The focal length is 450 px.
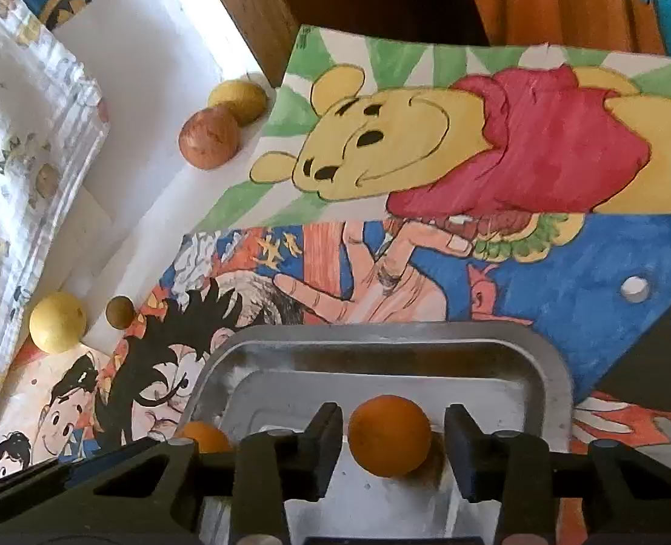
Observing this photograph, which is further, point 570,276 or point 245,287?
point 245,287

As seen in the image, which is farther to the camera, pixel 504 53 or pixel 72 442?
pixel 504 53

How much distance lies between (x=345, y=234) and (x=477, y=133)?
13.1 centimetres

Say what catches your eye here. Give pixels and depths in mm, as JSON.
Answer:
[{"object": "yellow fruit", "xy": [58, 322], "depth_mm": 353}, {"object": "metal tray", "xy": [555, 374], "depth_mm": 150}]

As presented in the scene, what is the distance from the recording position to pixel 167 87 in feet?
1.53

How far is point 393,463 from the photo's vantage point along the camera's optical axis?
158 mm

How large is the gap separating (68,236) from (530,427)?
44.4cm

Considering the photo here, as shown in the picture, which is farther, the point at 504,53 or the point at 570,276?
the point at 504,53

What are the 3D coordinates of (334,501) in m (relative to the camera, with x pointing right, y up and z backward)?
(-0.002, -0.099, -0.179)

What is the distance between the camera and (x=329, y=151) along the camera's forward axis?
14.78 inches

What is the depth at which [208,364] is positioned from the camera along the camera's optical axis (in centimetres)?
26.0

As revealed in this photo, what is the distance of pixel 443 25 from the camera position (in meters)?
0.56

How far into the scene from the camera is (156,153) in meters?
0.47

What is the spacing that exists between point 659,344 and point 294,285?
19.9 centimetres

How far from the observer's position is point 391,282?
0.23m

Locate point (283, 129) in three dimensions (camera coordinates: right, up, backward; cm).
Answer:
(-5.3, 14.0, -42.8)

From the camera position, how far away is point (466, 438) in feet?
0.32

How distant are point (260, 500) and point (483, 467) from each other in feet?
0.16
